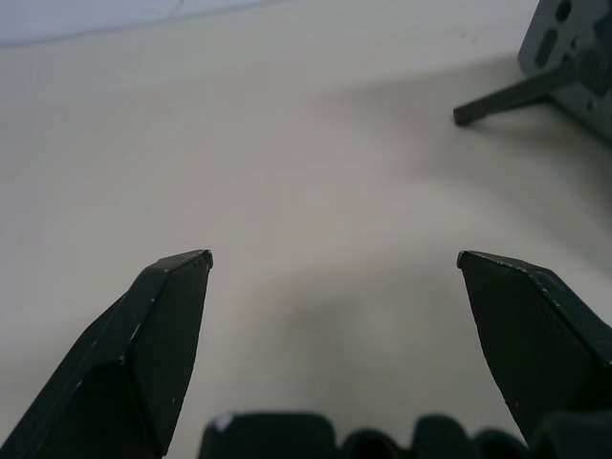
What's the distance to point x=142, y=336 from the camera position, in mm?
62
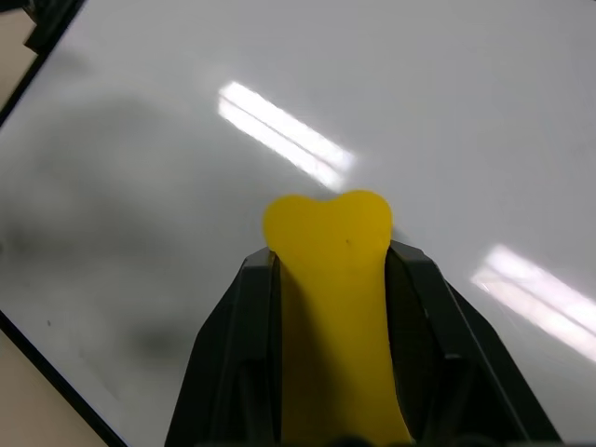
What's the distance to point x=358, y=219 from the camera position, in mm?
90
